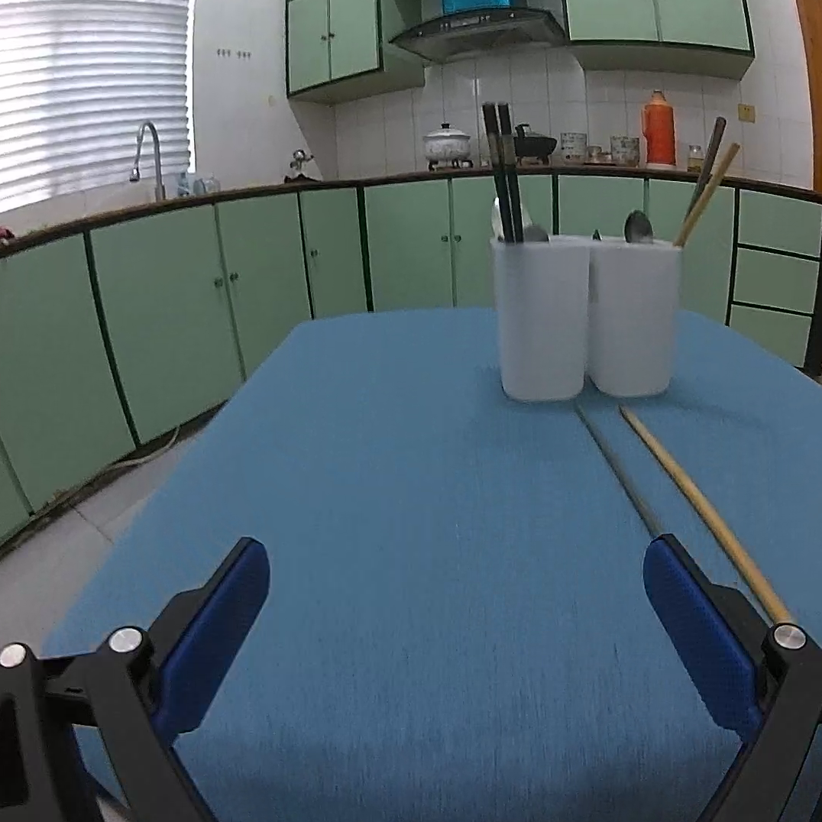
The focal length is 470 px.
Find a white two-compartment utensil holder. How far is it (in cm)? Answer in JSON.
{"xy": [538, 279], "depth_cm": 32.3}
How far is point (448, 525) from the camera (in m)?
0.235
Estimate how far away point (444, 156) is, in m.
2.024
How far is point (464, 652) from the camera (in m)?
0.165
